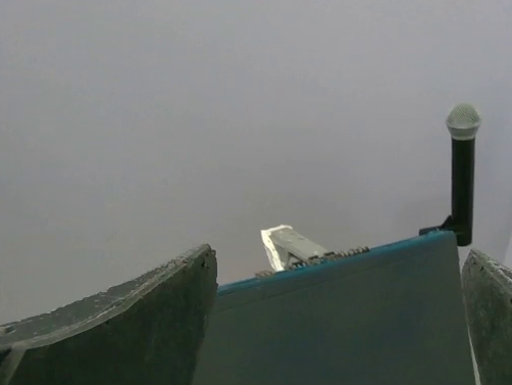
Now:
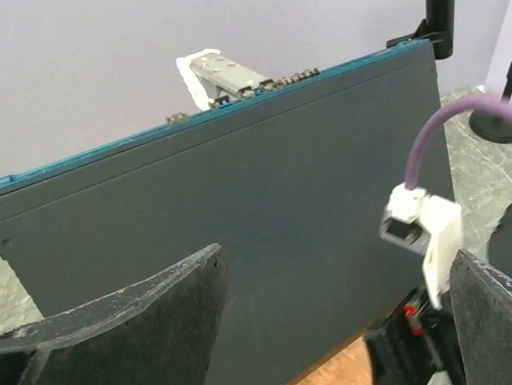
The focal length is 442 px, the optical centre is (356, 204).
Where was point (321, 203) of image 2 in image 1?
[361, 355]
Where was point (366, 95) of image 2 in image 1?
[403, 270]
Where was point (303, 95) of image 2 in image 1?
[356, 266]
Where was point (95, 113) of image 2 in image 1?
hidden
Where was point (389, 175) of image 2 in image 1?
[419, 337]
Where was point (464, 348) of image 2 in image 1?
on the gripper
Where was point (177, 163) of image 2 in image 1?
[260, 308]
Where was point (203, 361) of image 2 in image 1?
on the gripper
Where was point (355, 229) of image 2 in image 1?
[386, 382]
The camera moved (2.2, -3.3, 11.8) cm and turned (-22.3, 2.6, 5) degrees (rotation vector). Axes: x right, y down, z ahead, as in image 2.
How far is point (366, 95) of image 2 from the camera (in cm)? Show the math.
Match in image 1: (403, 270)
Lens distortion: small
Corrected for the turn = (403, 270) rotated by (22.3, -2.6, -5) degrees = (381, 92)
Parallax in x = 381 - 366 = 15 px
Pixels from centre = 381 - 356 = 25 px
Depth = (focal length * move right - pixels from centre * move ahead) / parallax = (442 * 2.2 - 25 * 11.8) / 15 = (972.4 - 295) / 15 = 677.4 / 15 = 45.2 cm
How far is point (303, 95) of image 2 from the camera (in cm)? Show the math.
Match in image 1: (356, 266)
Lens distortion: small
Corrected for the turn = (356, 266) rotated by (22.3, -2.6, -5) degrees = (333, 92)
Parallax in x = 333 - 303 = 30 px
Pixels from centre = 333 - 356 = -23 px
Depth = (focal length * move right - pixels from centre * move ahead) / parallax = (442 * 2.2 - (-23) * 11.8) / 30 = (972.4 - (-271.4)) / 30 = 1243.8 / 30 = 41.5 cm
